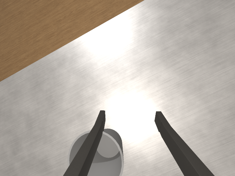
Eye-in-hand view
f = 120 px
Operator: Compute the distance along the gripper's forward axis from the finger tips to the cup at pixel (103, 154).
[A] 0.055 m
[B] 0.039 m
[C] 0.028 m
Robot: [A]
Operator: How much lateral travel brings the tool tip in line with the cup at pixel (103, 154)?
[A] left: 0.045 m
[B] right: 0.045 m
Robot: [A]
